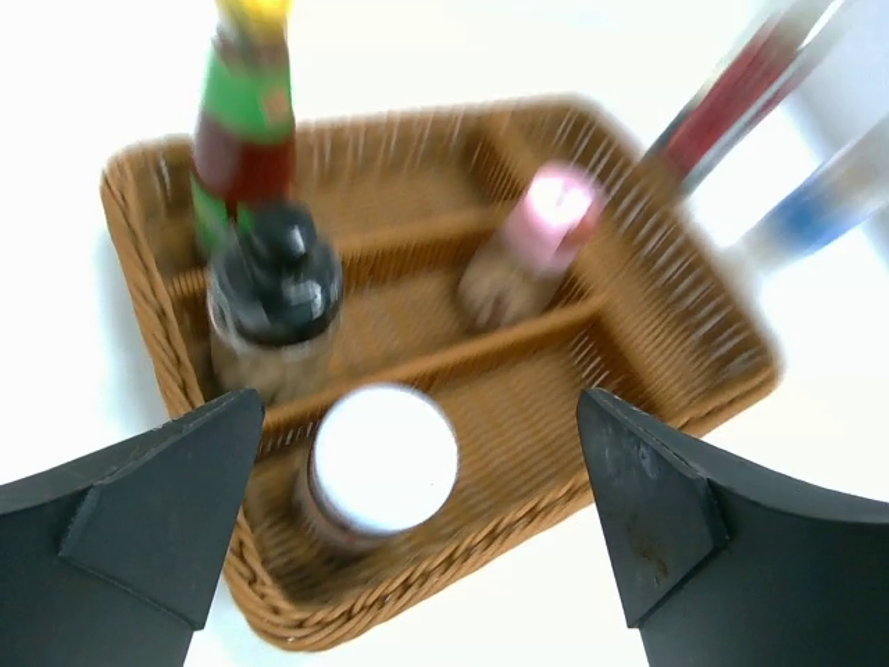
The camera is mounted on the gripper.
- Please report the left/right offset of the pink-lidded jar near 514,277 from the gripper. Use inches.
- right by 2.2in
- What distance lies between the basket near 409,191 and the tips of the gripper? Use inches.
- 12.1in
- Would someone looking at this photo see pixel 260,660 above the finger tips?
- no
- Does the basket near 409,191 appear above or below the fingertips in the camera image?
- above
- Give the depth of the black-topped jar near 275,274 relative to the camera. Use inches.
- 8.7in
